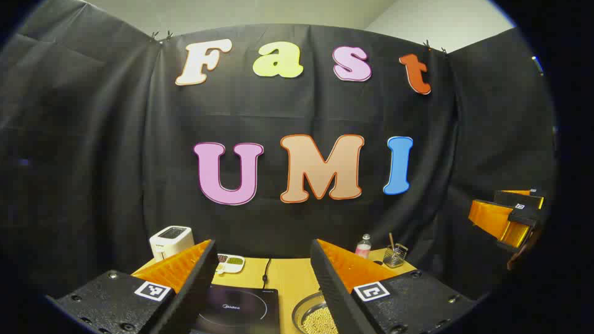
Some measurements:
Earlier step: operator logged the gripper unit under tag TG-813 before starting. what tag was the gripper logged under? TG-813
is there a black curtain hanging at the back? Yes, a black curtain covers the back of the scene.
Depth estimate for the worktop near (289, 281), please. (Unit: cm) approx. 62.0 cm
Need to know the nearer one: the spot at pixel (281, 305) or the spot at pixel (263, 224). the spot at pixel (281, 305)
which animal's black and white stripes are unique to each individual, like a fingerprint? The zebra
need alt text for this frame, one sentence Wrist-camera view of a gripper over a yellow table, with colorful letters spelling "Fast UMI" on a black backdrop.
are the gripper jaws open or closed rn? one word Open
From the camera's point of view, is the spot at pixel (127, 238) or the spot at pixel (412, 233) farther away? the spot at pixel (412, 233)
